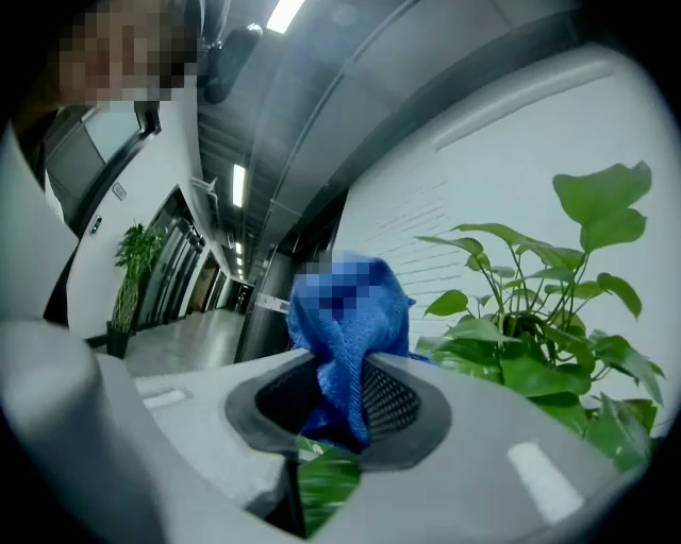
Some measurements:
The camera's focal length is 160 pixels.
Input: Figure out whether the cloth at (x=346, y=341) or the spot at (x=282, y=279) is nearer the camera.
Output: cloth at (x=346, y=341)
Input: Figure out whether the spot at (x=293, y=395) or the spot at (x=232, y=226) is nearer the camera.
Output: spot at (x=293, y=395)
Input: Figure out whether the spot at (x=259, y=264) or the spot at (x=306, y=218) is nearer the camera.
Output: spot at (x=306, y=218)
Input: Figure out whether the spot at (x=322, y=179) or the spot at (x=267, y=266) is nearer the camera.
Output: spot at (x=322, y=179)
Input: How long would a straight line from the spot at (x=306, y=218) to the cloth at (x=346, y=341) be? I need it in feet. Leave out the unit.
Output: 11.2
